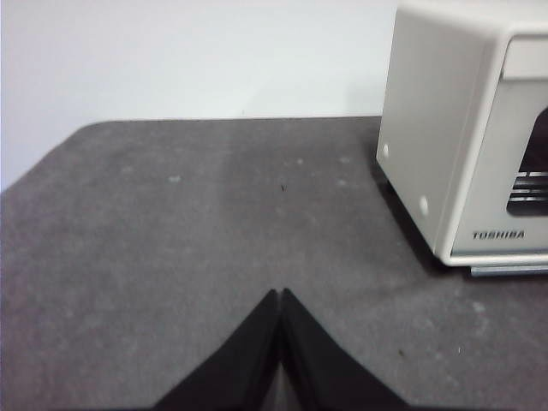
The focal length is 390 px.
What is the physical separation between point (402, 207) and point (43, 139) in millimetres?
661

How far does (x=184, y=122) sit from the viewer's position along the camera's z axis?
71.2cm

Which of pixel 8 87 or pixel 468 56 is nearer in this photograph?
pixel 468 56

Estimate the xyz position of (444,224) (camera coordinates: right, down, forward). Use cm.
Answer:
(12.8, 1.5, 30.3)

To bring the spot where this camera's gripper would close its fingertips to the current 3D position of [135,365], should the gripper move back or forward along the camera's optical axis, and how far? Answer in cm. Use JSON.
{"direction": "forward", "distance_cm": 14.6}

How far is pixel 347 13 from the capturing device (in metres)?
0.647

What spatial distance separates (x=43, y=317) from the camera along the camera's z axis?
1.005ft

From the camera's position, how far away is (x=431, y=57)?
31.6cm

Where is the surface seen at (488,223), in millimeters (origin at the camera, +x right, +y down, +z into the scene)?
(159, 13, 298)

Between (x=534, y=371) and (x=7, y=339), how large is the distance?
0.375 meters

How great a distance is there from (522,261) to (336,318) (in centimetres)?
15.9

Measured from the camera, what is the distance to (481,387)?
25.2cm

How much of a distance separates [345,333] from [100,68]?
0.622 metres

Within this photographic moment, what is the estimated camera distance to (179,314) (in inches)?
12.14

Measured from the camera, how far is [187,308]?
1.030ft

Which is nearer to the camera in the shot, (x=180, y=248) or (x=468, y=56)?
(x=468, y=56)

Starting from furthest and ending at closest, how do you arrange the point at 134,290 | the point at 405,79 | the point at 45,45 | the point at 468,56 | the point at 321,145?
1. the point at 45,45
2. the point at 321,145
3. the point at 405,79
4. the point at 134,290
5. the point at 468,56

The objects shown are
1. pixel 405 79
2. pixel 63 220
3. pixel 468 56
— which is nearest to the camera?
pixel 468 56

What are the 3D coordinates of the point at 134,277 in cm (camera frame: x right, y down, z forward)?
(-13.0, 6.4, 34.6)

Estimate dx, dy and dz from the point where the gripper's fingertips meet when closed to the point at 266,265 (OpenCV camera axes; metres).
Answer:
(-0.014, 0.025, 0.237)

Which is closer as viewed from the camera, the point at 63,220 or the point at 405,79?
the point at 405,79

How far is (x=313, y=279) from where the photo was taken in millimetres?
343

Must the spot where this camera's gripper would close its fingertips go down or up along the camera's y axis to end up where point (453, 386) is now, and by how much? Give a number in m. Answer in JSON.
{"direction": "down", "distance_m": 0.087}

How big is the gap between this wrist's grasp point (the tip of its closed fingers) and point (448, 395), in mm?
187

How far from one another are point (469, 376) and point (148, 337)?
0.740 feet

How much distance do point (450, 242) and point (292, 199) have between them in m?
0.205

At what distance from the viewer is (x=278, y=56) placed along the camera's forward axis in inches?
26.65
